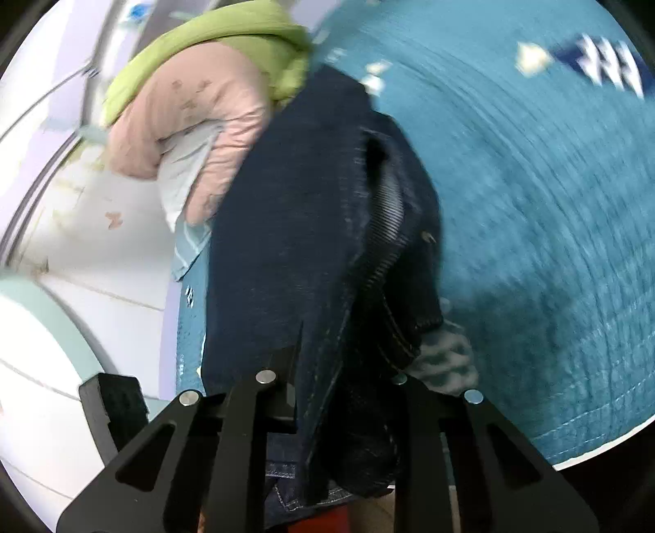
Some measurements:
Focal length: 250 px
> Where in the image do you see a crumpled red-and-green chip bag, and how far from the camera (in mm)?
I don't see the crumpled red-and-green chip bag anywhere in the frame.
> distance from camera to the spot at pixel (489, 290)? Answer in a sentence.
The image puts the spot at pixel (489, 290) at a depth of 124 millimetres.
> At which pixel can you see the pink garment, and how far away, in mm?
(192, 122), 450 millimetres
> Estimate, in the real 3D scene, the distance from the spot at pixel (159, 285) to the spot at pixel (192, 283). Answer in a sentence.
As the crow flies, the spot at pixel (159, 285) to the spot at pixel (192, 283) is 200 millimetres.
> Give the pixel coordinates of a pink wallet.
No pink wallet in view, so I can't say.
